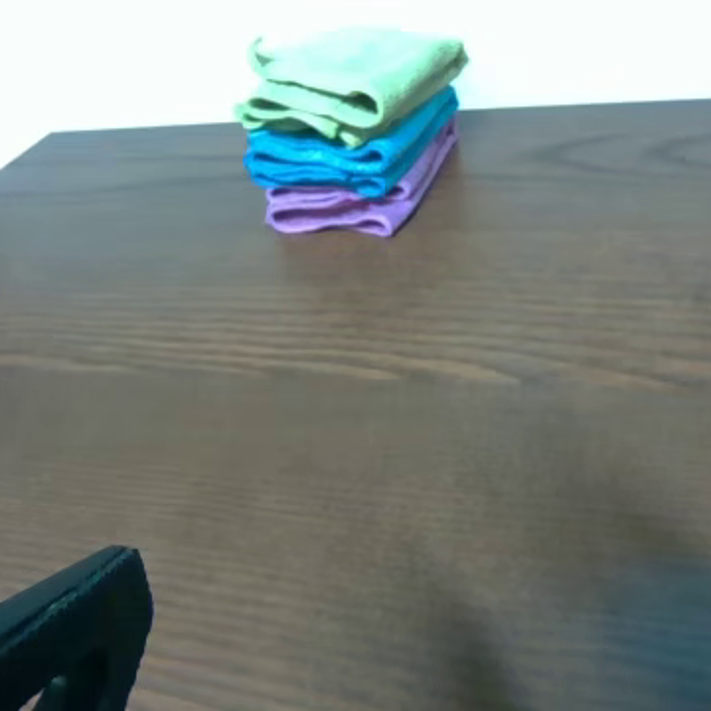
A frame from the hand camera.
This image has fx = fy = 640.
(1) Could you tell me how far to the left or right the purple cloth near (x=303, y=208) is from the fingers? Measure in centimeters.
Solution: I'd say 9.5 cm left.
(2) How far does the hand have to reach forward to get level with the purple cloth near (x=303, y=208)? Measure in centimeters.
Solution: 37.9 cm.
